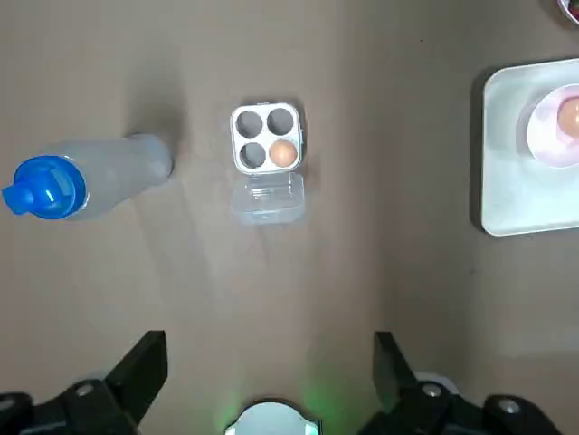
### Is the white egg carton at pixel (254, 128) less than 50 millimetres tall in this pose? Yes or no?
Yes

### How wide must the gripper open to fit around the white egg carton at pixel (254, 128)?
107 millimetres

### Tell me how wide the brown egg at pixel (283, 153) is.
40 millimetres

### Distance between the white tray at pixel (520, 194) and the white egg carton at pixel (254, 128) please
452 millimetres

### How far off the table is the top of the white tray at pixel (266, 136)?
33 millimetres

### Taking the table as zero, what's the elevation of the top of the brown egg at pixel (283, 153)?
49 millimetres

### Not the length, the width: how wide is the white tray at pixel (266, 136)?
108 millimetres

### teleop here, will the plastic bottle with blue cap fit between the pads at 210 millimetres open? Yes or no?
Yes

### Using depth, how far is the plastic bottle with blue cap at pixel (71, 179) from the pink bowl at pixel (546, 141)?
661 millimetres

